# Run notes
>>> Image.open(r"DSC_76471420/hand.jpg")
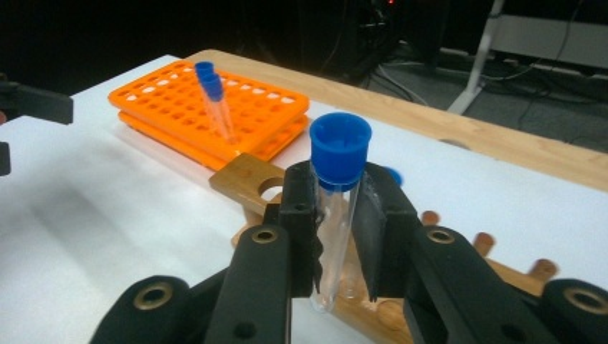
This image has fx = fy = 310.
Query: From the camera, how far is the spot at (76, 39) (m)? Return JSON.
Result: {"value_m": 0.96}
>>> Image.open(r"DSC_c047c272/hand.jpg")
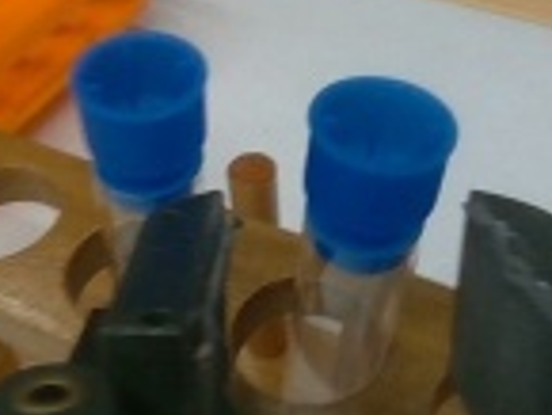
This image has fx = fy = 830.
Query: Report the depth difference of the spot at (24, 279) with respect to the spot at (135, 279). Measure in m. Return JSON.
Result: {"value_m": 0.05}
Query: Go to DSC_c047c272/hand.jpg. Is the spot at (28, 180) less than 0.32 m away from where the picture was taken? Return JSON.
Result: {"value": true}
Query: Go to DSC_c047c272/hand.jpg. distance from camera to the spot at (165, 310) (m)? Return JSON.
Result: {"value_m": 0.07}
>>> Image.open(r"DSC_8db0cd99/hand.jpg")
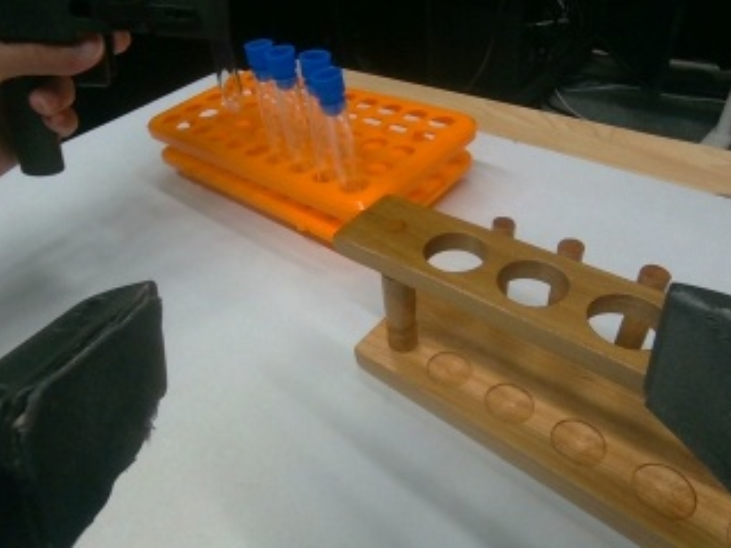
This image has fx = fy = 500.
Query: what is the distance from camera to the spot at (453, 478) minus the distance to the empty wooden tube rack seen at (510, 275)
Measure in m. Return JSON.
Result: {"value_m": 0.03}
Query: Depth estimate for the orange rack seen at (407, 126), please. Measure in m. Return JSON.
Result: {"value_m": 0.34}
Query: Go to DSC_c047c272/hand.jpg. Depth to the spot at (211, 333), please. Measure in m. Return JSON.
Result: {"value_m": 0.07}
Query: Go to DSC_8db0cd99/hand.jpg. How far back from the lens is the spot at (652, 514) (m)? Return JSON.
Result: {"value_m": 0.17}
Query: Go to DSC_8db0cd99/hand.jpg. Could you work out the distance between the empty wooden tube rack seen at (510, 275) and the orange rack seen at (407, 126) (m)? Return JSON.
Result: {"value_m": 0.19}
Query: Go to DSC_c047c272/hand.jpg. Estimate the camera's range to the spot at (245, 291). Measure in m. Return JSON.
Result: {"value_m": 0.12}
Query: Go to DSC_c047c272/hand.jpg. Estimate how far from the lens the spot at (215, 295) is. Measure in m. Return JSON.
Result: {"value_m": 0.08}
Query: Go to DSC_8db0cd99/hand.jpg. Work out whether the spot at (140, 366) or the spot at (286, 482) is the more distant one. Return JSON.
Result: {"value": "spot at (286, 482)"}
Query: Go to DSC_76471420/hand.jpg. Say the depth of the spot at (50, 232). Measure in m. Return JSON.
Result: {"value_m": 0.30}
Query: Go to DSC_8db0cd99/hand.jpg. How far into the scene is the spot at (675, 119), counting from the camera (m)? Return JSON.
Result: {"value_m": 1.61}
